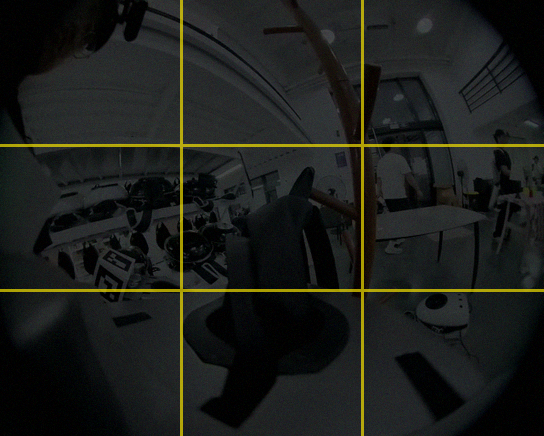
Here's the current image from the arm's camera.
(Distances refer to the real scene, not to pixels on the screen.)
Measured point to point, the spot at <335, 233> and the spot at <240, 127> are 3.24 m apart.
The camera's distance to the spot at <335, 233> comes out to 3.03 m.
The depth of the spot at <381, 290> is 1.00 m.
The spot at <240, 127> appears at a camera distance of 2.26 m.
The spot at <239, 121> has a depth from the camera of 2.05 m.
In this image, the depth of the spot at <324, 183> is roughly 3.17 m.
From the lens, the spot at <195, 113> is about 1.49 m away.
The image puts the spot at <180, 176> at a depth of 1.21 m.
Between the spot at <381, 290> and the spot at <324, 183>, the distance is 2.72 m.
